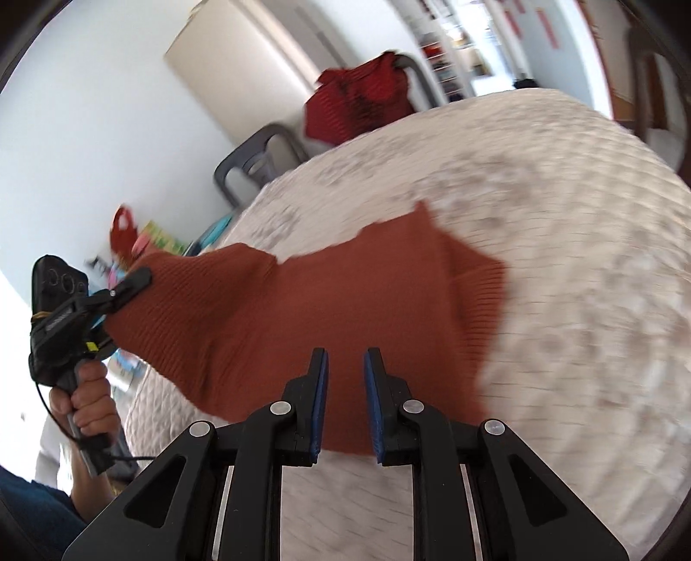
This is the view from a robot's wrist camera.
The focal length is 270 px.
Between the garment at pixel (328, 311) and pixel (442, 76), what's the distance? The segment joining the garment at pixel (328, 311) and pixel (442, 76) has a length of 3287 mm.
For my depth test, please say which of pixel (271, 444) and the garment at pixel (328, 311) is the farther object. Depth comparison of pixel (271, 444) and the garment at pixel (328, 311): the farther is the garment at pixel (328, 311).
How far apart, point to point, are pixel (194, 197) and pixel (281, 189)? Between pixel (194, 197) and pixel (281, 189), the distance is 643 mm.
